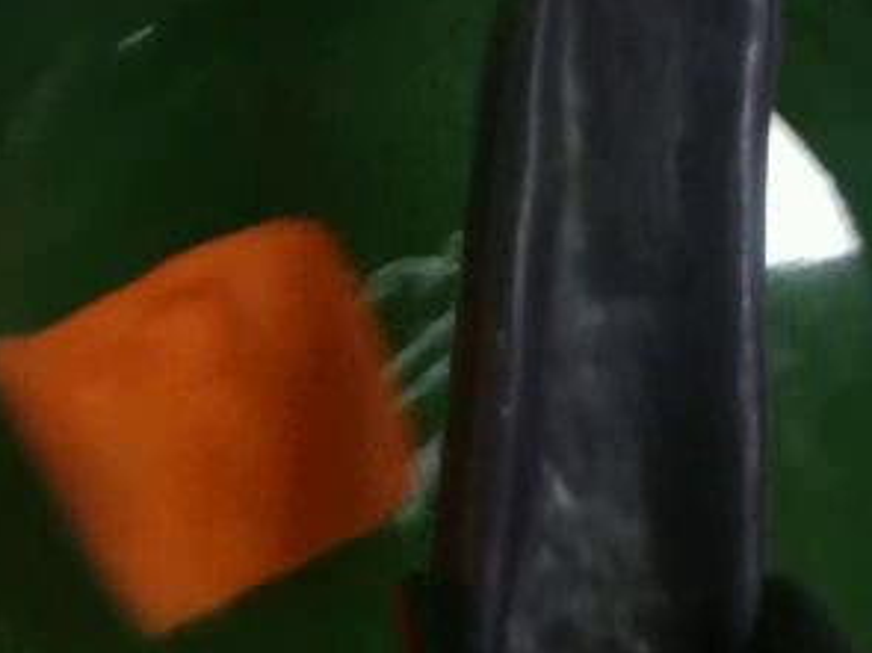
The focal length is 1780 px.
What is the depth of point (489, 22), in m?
0.31
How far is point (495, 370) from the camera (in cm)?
18.0
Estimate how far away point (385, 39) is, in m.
0.31
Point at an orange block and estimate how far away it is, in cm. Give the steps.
Location: (202, 412)
Endpoints: (64, 495), (383, 335)
Size in pixels = sqrt((383 - 64)**2 + (495 - 335)**2) = 357 px
Physical size ~ 5.1 cm
Depth = focal length * physical size / size in pixels = 1780 * 5.1 / 357 = 25.4 cm
